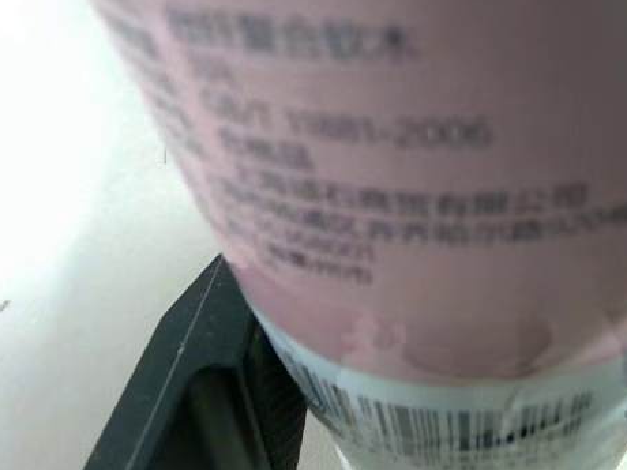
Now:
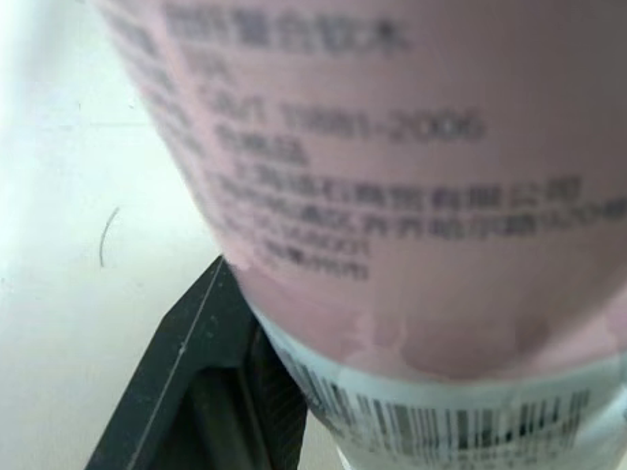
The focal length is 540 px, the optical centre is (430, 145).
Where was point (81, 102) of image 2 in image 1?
hidden
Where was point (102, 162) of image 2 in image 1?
hidden
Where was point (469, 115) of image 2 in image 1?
moved
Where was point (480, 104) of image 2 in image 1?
moved
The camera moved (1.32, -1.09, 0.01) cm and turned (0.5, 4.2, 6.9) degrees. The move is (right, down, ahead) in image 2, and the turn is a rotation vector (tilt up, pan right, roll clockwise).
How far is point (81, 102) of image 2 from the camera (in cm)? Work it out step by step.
Same point in image 1: hidden, so can't triangulate
Depth ≈ 14.9 cm
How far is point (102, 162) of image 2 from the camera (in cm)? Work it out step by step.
Same point in image 1: hidden, so can't triangulate
Depth ≈ 13.9 cm
